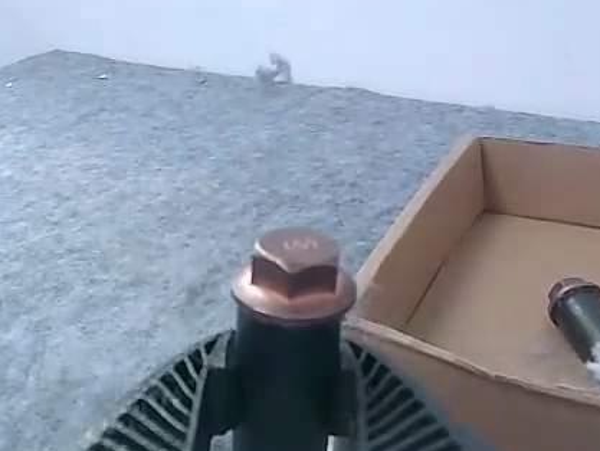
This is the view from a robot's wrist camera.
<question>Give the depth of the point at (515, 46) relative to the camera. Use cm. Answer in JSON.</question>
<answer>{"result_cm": 41.8}</answer>
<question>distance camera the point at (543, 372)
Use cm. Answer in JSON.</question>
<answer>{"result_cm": 22.2}</answer>
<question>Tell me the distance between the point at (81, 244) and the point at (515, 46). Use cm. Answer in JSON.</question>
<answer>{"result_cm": 29.4}</answer>
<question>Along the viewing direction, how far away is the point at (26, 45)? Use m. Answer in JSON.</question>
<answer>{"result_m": 0.716}</answer>
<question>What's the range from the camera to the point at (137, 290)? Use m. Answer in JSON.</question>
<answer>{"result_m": 0.295}</answer>
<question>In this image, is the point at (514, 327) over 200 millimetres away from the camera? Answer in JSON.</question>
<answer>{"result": true}</answer>
